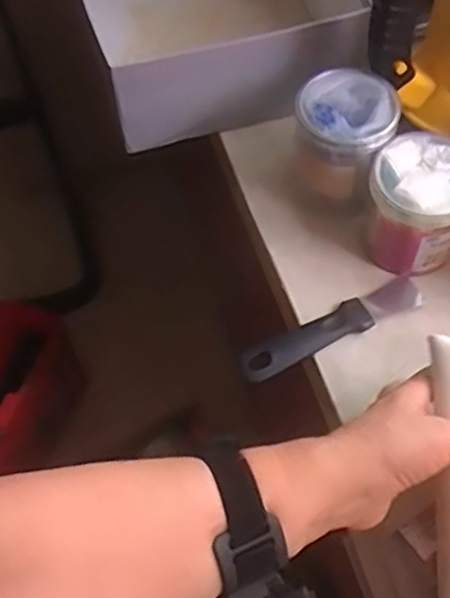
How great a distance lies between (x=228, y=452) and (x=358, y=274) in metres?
0.277

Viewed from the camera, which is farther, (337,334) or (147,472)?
(337,334)

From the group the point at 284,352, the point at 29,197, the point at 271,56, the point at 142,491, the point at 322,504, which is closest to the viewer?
the point at 142,491

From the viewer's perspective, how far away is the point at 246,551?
332 millimetres

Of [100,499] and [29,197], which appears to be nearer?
[100,499]

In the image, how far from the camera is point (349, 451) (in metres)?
0.367

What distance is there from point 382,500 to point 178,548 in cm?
12.2

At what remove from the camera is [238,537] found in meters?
0.333

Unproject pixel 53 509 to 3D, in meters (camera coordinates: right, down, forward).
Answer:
(-0.074, 0.091, 0.302)

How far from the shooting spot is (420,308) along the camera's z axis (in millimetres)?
588

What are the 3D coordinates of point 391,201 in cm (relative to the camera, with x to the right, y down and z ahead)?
(13.0, -7.6, 54.4)

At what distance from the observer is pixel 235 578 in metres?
0.333

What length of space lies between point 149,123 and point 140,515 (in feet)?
1.375

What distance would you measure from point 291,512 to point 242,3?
1.903 ft

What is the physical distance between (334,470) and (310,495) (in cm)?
1.9

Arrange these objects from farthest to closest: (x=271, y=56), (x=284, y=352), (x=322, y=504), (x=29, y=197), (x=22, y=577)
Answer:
(x=29, y=197) → (x=271, y=56) → (x=284, y=352) → (x=322, y=504) → (x=22, y=577)

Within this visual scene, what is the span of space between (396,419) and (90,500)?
0.174 meters

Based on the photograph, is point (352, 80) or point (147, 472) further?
point (352, 80)

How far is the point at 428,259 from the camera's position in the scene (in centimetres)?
57.8

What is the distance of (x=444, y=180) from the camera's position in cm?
54.5

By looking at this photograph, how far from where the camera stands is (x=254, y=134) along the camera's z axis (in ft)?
2.224

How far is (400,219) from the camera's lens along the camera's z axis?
549 millimetres

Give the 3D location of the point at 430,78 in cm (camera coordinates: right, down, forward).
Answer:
(17.8, -19.1, 60.4)
